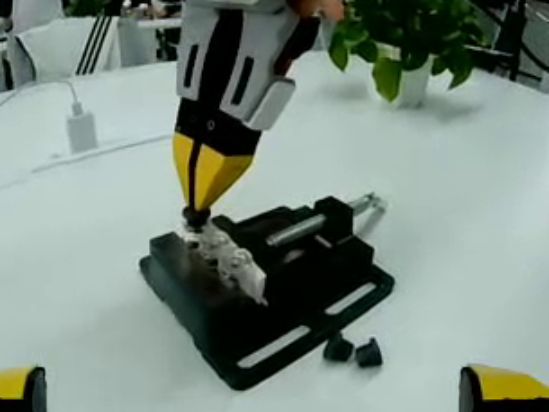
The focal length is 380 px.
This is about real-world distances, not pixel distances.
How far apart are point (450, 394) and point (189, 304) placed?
170mm

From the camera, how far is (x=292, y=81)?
191 millimetres

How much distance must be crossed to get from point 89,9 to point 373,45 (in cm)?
307.8

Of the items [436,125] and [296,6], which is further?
[436,125]

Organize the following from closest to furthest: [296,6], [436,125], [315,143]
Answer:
[296,6]
[315,143]
[436,125]

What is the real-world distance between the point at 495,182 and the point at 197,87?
44.6cm

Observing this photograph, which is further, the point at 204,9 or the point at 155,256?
the point at 155,256

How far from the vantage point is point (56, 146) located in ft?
1.58

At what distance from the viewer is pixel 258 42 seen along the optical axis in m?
0.18

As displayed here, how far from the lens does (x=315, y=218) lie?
288mm

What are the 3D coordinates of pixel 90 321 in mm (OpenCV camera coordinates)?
(-123, 78, 228)

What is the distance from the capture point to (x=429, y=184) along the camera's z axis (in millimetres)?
447

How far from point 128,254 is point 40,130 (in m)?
0.41

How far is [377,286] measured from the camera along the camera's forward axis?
276 mm

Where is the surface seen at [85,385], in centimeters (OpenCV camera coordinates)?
(-10.8, 10.5, 18.4)

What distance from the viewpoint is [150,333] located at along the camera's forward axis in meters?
0.23

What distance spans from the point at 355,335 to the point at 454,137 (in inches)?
20.45

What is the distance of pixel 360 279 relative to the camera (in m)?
0.28

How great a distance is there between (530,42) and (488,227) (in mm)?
5425

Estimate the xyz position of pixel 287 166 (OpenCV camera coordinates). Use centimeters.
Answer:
(1.6, -4.8, 46.1)

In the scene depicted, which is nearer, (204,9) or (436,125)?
(204,9)

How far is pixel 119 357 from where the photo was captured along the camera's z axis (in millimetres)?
207

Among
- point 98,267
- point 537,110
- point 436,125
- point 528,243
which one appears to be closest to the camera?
point 98,267
